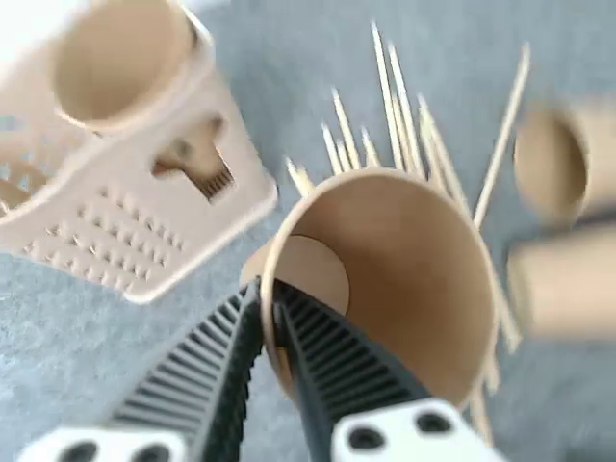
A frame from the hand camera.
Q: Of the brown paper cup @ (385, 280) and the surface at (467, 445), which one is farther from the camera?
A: The brown paper cup @ (385, 280).
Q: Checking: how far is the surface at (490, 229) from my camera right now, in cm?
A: 29.2 cm.
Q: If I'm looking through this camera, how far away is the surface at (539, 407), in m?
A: 0.269 m.
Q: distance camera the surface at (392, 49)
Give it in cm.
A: 33.4 cm.
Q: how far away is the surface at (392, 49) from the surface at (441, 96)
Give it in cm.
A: 5.4 cm.
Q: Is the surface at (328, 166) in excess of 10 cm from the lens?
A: Yep.
